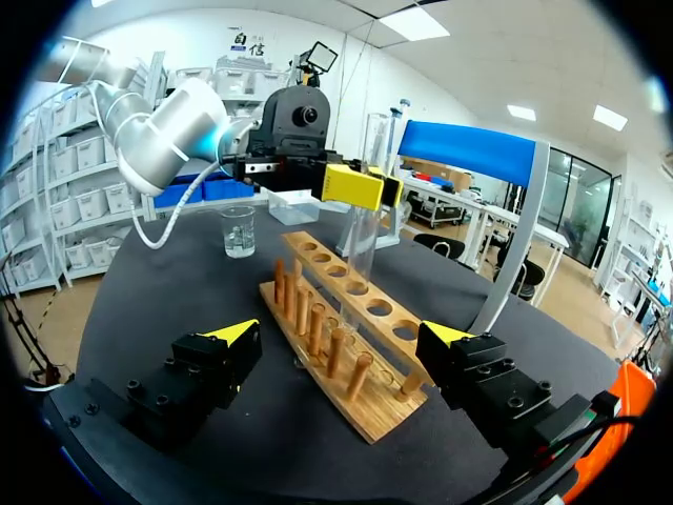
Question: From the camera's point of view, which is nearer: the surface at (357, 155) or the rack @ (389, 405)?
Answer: That would be the rack @ (389, 405).

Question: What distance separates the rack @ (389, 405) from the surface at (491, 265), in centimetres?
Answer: roughly 288.0 centimetres

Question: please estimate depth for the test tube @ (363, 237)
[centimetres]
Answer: Roughly 16.4 centimetres.

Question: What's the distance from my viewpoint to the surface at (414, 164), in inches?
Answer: It's roughly 123.6 inches from the lens.

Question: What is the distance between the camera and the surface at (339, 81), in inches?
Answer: 85.1 inches or so.

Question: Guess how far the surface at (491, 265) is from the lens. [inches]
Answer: The surface at (491, 265) sits about 92.1 inches away.

